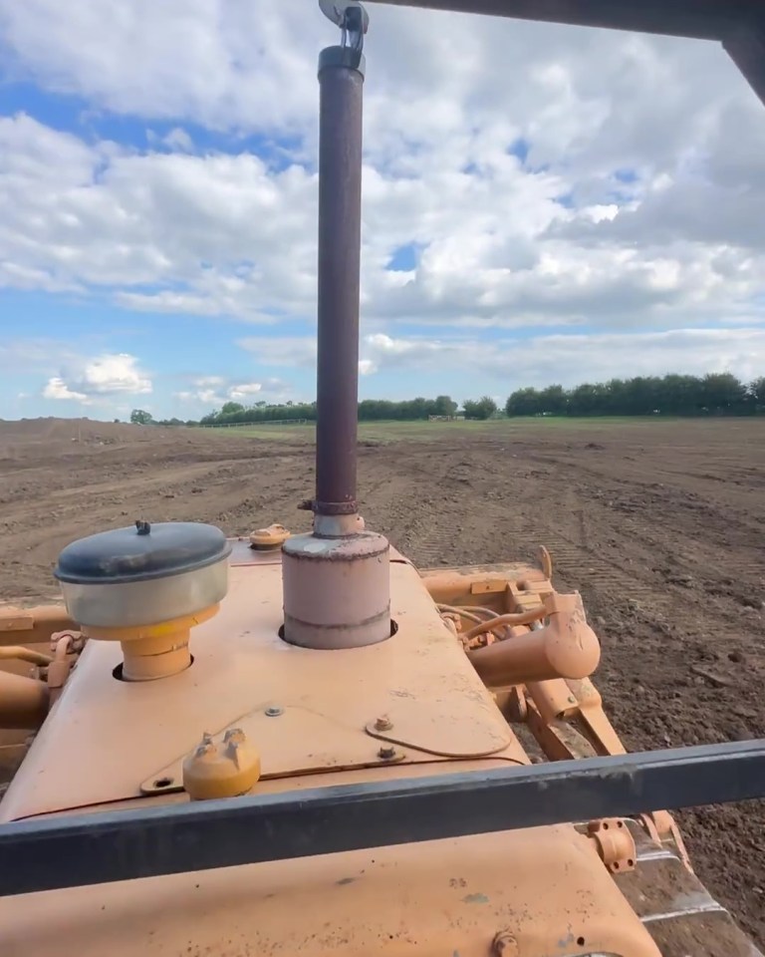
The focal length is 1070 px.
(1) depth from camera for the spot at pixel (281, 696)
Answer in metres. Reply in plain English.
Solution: The spot at pixel (281, 696) lies at roughly 2.07 meters from the camera.
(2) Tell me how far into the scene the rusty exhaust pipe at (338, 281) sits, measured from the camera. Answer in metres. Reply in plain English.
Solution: The rusty exhaust pipe at (338, 281) lies at roughly 2.08 meters from the camera.
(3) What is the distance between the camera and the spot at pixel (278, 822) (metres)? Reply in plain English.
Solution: The distance from the camera to the spot at pixel (278, 822) is 1.98 meters.
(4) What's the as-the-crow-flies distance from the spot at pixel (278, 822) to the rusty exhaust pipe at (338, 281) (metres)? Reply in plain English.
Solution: The 3D distance between the spot at pixel (278, 822) and the rusty exhaust pipe at (338, 281) comes to 1.03 meters.
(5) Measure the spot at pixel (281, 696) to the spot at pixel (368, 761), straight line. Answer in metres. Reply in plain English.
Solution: distance from the spot at pixel (281, 696) to the spot at pixel (368, 761) is roughly 0.21 meters
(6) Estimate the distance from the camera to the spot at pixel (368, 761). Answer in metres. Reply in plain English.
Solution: The depth of the spot at pixel (368, 761) is 2.03 meters.
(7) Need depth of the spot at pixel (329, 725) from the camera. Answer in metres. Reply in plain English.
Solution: As far as I can tell, the spot at pixel (329, 725) is 2.05 meters from the camera.
